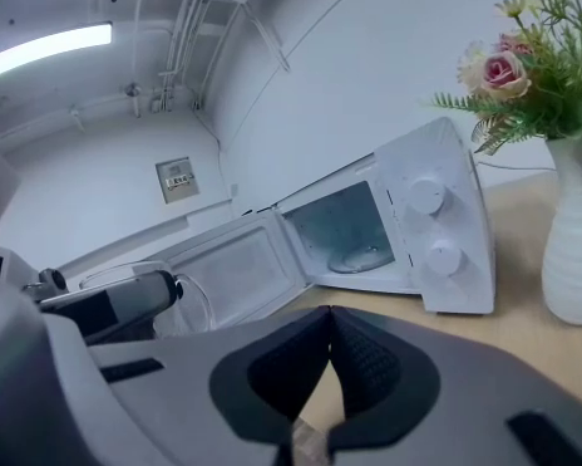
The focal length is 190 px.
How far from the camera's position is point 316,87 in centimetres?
110.9

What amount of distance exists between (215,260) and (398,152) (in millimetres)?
430

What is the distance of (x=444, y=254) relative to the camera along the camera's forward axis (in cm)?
16.8

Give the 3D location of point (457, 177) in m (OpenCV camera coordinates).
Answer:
(0.159, -0.052, 0.134)

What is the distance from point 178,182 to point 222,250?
100.30 inches

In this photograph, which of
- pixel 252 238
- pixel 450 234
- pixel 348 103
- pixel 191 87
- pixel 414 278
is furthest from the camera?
pixel 191 87

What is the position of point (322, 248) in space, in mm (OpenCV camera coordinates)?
(97, 47, 575)

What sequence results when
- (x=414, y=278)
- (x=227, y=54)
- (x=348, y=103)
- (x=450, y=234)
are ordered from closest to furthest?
(x=450, y=234), (x=414, y=278), (x=348, y=103), (x=227, y=54)

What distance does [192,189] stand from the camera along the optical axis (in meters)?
2.55

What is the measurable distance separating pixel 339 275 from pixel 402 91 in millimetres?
998

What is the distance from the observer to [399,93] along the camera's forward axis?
2.412ft

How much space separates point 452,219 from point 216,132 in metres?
3.16

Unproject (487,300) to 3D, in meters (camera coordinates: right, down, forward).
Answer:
(0.229, 0.091, 0.149)

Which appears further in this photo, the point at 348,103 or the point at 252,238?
the point at 348,103

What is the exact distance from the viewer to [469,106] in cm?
9.7

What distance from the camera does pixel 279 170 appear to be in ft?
5.83

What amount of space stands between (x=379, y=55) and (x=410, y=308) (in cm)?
121.8

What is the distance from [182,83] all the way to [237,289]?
297.8 centimetres

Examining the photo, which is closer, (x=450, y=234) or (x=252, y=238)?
(x=450, y=234)

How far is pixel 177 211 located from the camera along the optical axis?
2440 mm

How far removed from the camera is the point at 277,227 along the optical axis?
0.51 meters

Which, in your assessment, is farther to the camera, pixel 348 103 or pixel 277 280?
pixel 348 103

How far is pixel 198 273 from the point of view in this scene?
1.401 feet
